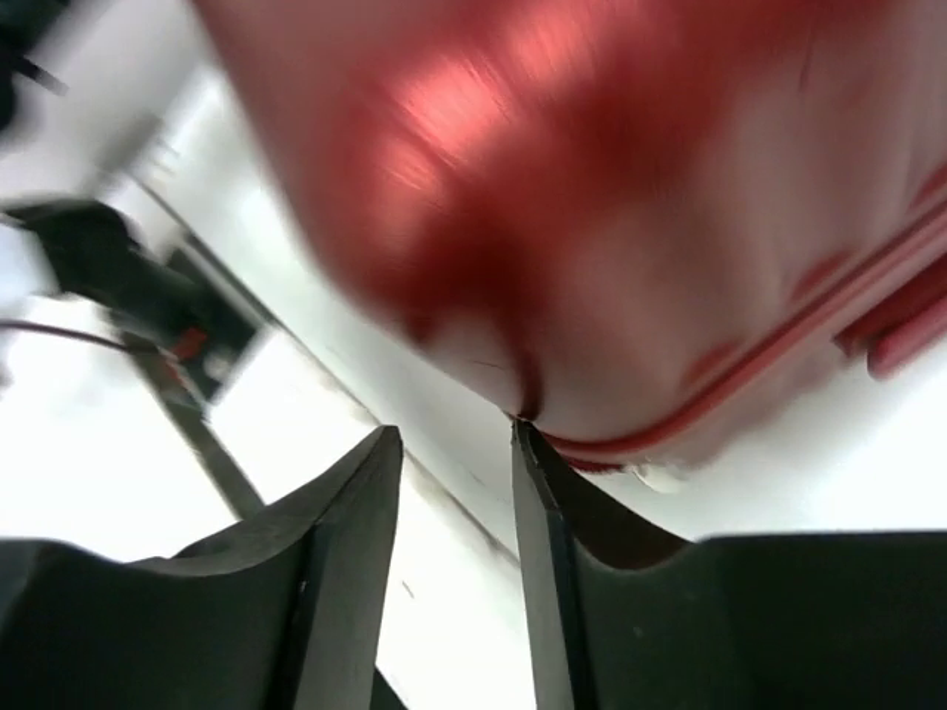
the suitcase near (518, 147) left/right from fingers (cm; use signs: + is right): 1
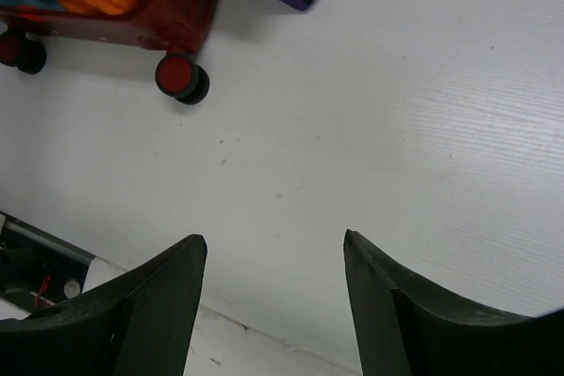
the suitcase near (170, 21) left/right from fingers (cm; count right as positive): -13
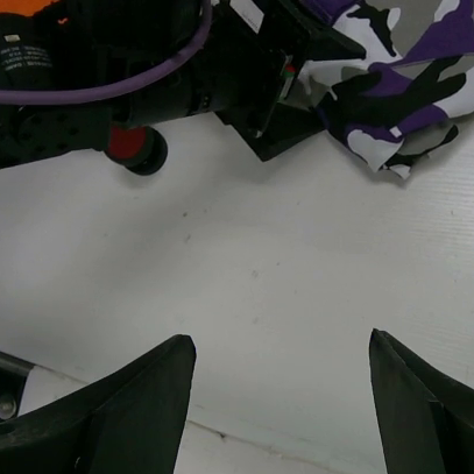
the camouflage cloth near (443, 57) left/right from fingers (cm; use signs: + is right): 13
